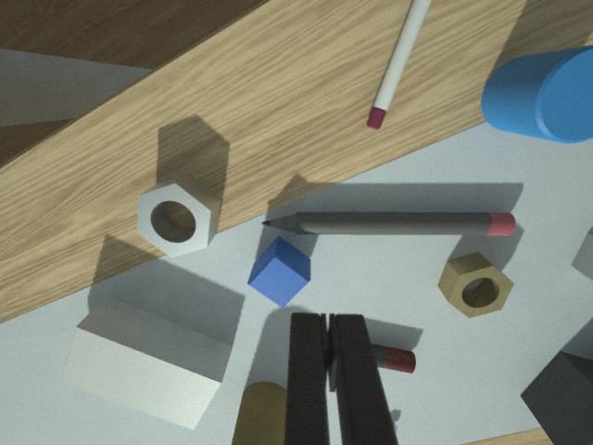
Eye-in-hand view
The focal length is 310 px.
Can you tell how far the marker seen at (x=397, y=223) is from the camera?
16.8 cm
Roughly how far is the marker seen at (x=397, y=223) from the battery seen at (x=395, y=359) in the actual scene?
9.9 cm
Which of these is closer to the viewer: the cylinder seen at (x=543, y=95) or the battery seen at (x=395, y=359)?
the cylinder
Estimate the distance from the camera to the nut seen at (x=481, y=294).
19.0 cm
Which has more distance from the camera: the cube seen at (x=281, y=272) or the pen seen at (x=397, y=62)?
the cube
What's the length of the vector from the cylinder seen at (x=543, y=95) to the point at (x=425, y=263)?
10.7 cm
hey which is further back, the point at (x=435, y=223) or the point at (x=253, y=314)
the point at (x=253, y=314)
